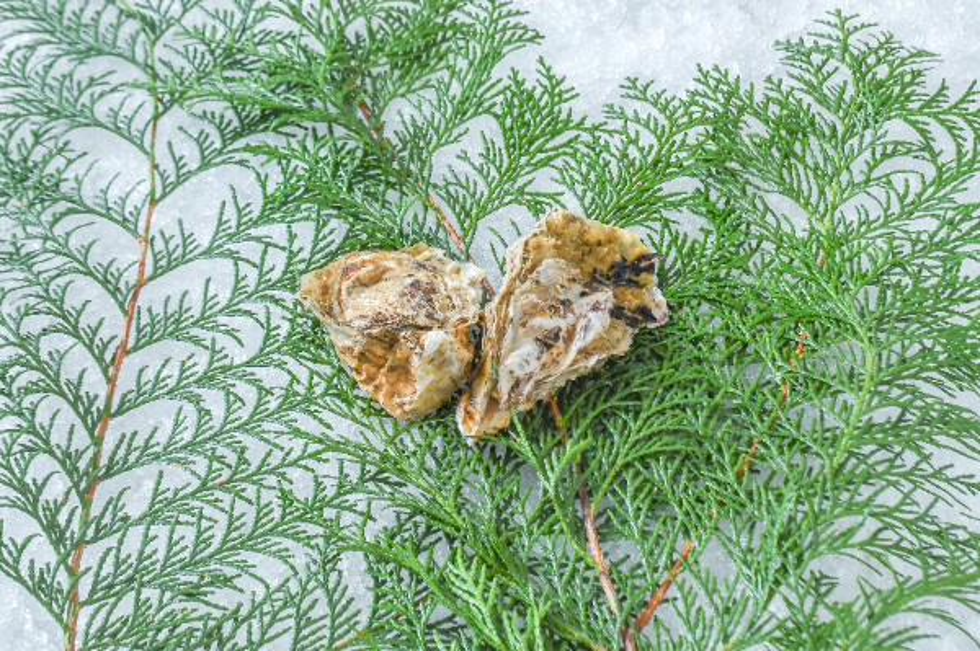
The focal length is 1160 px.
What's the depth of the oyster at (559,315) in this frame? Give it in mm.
Roughly 471 millimeters from the viewpoint.
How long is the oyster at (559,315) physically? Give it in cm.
Roughly 10.5 centimeters at its longest.
